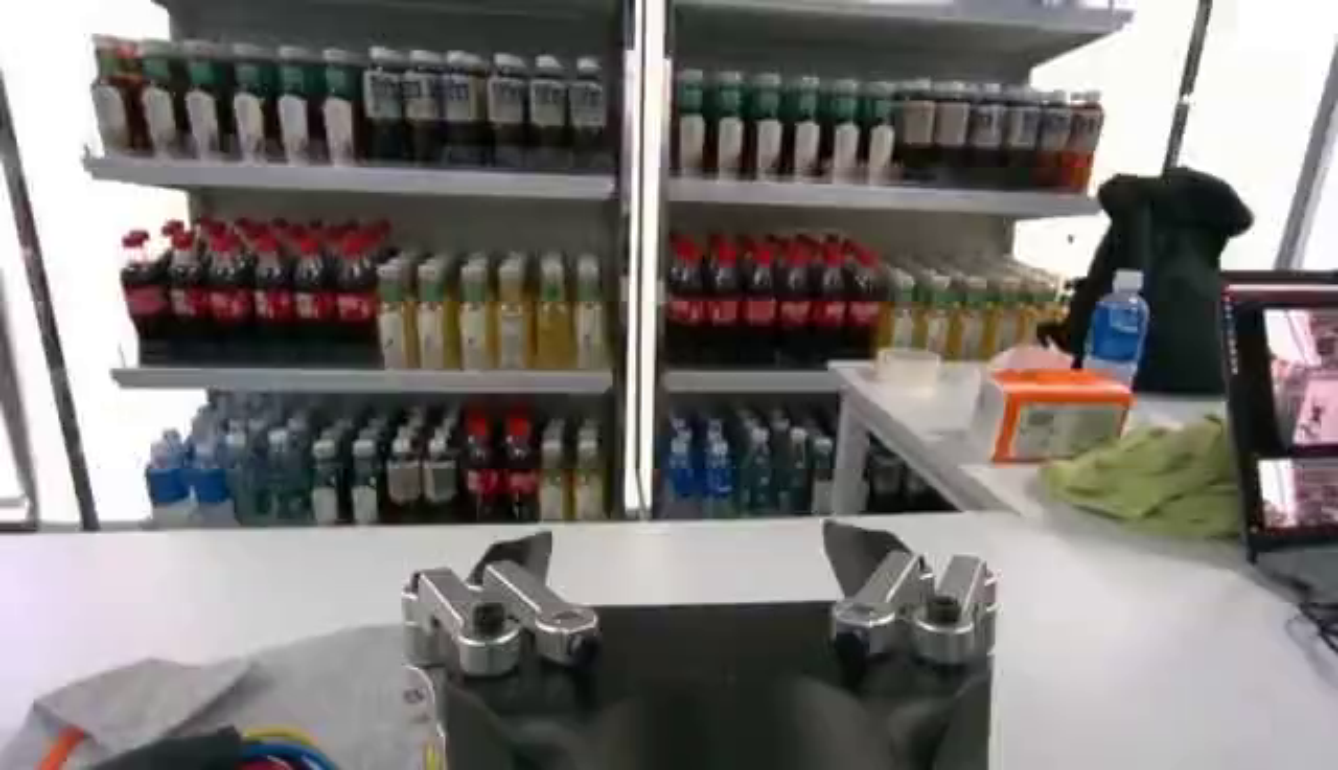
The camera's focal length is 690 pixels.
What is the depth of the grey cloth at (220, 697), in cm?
35.3
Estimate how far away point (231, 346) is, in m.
1.258
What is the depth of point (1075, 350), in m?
1.199
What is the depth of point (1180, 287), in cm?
111.1
